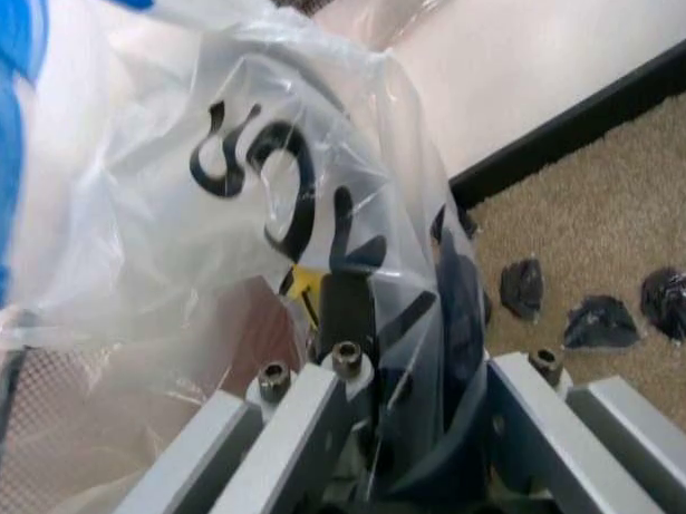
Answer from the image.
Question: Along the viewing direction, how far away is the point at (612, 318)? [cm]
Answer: 36.0

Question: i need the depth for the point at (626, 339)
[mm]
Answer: 346

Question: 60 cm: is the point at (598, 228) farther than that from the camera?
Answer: no

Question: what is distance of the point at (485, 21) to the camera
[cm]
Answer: 37.0

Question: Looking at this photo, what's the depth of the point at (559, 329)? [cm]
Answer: 38.5

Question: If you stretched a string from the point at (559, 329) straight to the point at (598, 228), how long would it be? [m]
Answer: 0.101

